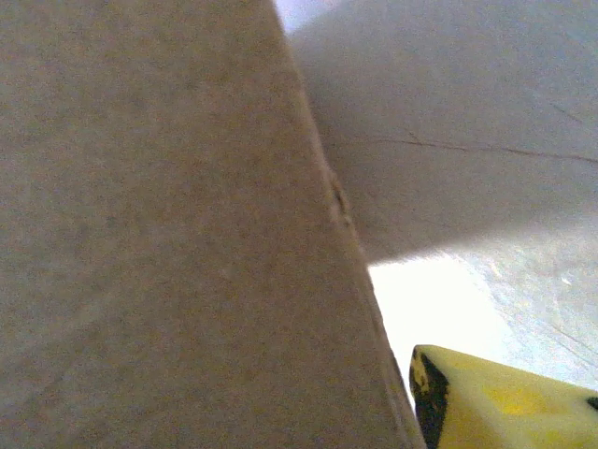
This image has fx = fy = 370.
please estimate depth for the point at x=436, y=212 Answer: 12.1 centimetres.
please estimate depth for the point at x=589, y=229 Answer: 7.9 centimetres.
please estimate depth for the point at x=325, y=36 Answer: 13.6 centimetres.
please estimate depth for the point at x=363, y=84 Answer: 12.8 centimetres.
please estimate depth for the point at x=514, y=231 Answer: 9.7 centimetres.
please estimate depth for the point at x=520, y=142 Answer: 8.5 centimetres.
